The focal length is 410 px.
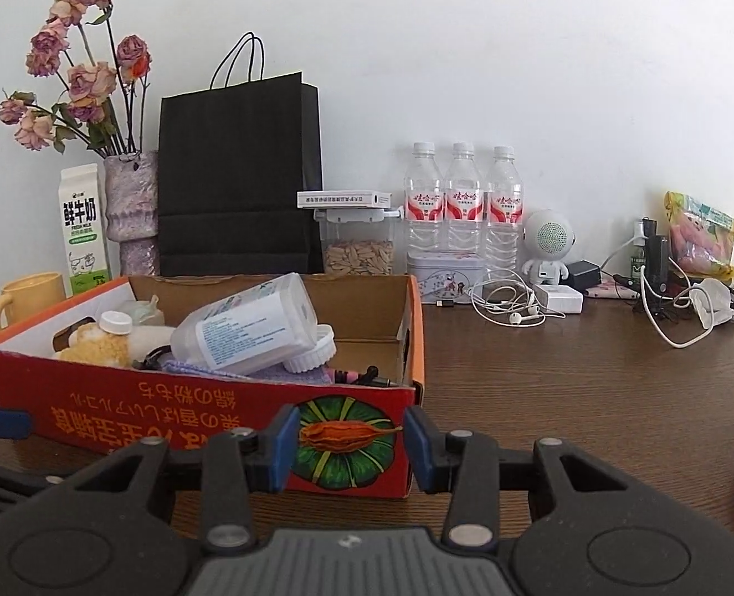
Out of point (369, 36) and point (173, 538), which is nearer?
point (173, 538)

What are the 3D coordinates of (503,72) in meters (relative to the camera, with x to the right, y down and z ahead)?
(0.228, -0.375, 0.585)

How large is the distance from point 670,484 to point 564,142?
1.902 ft

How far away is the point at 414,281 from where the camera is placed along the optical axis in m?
0.37

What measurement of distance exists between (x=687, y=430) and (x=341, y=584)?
0.33 metres

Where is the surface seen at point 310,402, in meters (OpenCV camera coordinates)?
(-0.026, 0.049, 0.186)

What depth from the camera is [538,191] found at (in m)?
0.63

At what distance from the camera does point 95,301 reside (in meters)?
0.36

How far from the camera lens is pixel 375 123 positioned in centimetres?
63.3

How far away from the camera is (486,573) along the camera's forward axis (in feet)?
0.15

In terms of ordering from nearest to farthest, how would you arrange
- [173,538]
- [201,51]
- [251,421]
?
1. [173,538]
2. [251,421]
3. [201,51]

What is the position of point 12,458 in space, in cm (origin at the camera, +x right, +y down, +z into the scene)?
(-25.2, 11.1, 19.4)

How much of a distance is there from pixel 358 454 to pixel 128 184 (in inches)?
23.76

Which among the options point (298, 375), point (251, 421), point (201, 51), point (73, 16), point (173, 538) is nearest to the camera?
point (173, 538)

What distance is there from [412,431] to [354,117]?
24.38 inches

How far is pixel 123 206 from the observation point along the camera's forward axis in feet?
1.91

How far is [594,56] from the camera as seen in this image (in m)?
0.55

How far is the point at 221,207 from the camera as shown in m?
0.58

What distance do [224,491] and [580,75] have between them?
0.77m

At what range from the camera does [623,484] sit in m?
0.07

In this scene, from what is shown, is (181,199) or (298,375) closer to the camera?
(298,375)

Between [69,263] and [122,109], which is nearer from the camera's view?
[69,263]

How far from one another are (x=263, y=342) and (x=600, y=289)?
1.886 ft
